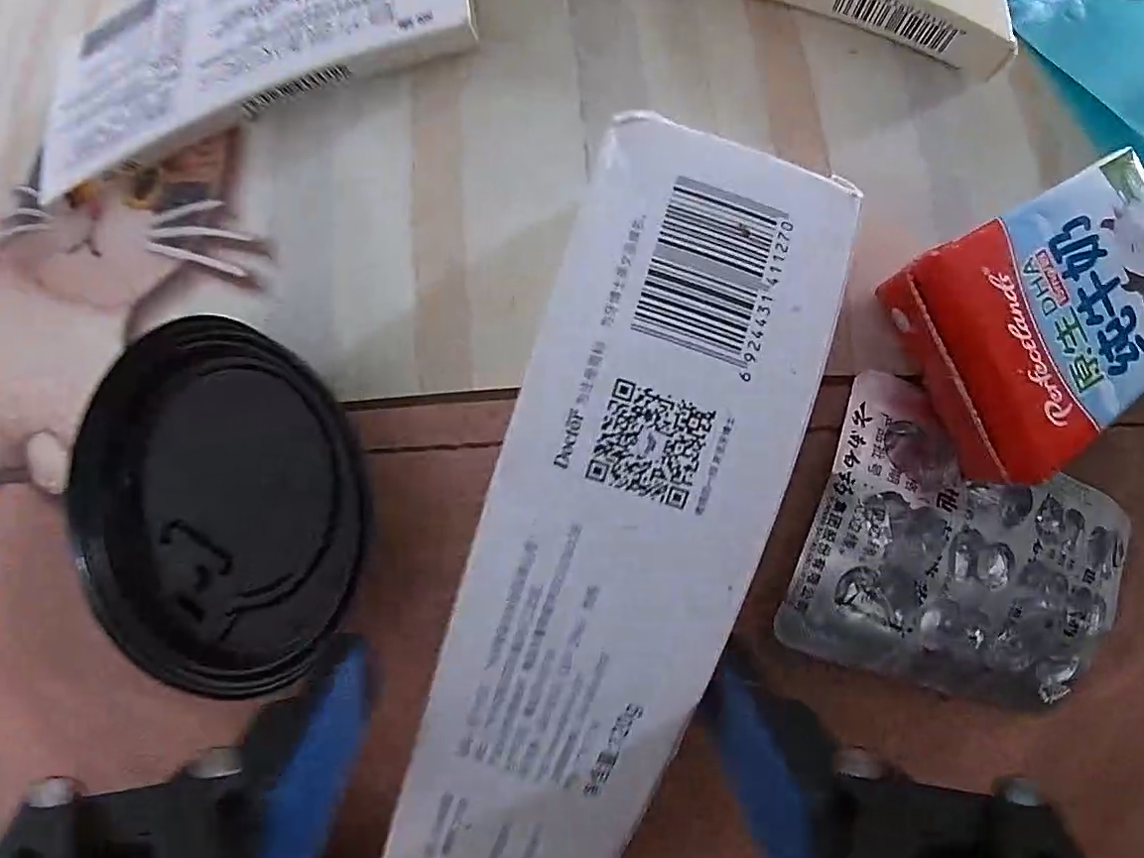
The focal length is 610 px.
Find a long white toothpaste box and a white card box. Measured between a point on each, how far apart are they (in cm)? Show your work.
Long white toothpaste box: at (629, 523), depth ≈ 9.2 cm
White card box: at (261, 26), depth ≈ 11.8 cm
Gap across the image ≈ 15.6 cm
Depth gap = 11.8 - 9.2 = 2.6 cm
Total distance = sqrt(gap across the image^2 + depth gap^2) = sqrt(15.6^2 + 2.6^2) = 15.8 cm
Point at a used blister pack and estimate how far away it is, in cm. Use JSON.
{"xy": [967, 590], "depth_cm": 11.8}
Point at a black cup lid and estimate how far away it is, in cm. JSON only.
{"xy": [223, 502], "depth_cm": 13.7}
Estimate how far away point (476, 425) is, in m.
0.13
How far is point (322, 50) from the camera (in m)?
0.12
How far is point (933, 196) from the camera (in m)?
0.12
